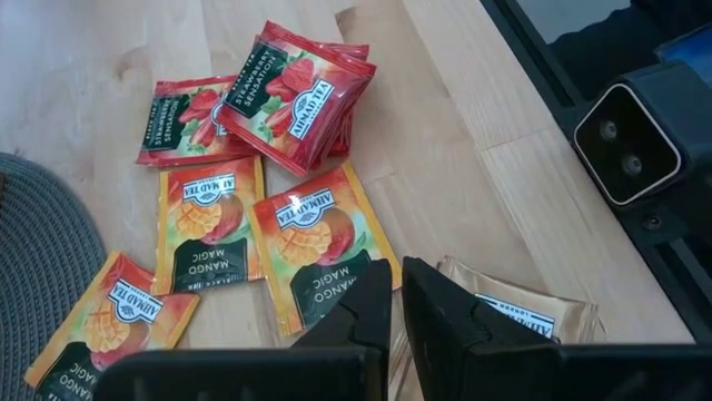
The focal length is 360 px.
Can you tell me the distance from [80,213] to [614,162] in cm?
29.6

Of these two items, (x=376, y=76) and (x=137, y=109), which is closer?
(x=376, y=76)

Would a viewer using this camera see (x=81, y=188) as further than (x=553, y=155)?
Yes

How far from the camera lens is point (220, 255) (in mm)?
193

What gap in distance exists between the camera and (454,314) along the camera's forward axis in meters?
0.069

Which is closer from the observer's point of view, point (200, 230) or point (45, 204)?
point (200, 230)

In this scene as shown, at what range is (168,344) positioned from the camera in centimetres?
18.3

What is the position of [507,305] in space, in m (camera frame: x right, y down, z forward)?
(0.066, 0.045, 0.160)

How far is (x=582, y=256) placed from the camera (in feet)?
0.536

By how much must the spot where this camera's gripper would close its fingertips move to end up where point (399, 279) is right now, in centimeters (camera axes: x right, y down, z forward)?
(0.9, 1.6, 6.1)

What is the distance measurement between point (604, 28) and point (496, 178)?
113mm

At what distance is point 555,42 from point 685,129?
4.16 inches

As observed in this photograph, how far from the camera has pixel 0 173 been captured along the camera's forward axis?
0.827 ft

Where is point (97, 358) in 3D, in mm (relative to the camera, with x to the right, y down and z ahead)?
(-136, 80, 186)

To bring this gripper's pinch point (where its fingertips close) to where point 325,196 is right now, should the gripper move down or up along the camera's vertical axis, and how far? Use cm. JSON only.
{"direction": "up", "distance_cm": 2.4}

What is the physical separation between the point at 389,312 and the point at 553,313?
0.117 m

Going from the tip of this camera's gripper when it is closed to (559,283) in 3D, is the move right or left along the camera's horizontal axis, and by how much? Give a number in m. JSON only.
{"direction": "right", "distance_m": 0.080}

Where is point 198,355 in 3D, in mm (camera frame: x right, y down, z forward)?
(-16, 15, 36)

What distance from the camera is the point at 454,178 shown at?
188 millimetres

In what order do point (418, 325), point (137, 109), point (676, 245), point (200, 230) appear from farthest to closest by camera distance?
point (137, 109) > point (200, 230) > point (676, 245) > point (418, 325)

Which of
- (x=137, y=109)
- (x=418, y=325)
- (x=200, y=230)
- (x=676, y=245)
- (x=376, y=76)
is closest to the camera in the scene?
(x=418, y=325)

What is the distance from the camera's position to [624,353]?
0.116ft

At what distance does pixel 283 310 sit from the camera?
6.96 inches

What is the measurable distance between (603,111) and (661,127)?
0.088 ft

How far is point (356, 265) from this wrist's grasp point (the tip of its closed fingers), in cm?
6.9

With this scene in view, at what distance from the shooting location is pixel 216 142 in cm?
22.1

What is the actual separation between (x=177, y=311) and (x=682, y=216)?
0.236 metres
